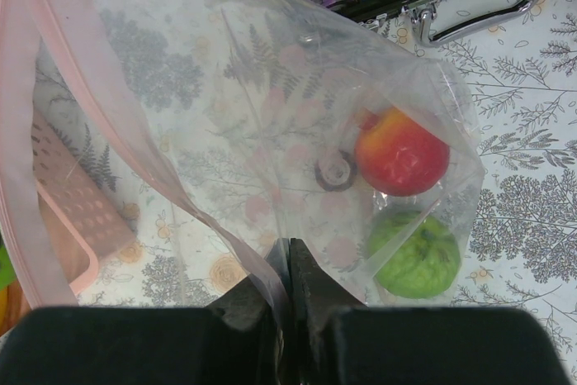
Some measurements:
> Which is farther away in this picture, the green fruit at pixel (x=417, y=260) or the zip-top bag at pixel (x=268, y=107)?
the zip-top bag
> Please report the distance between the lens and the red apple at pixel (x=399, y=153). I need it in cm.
about 26.9 centimetres
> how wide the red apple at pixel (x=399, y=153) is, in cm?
about 7.6 centimetres
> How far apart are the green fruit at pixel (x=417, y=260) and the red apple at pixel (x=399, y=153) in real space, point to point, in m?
about 0.084 metres
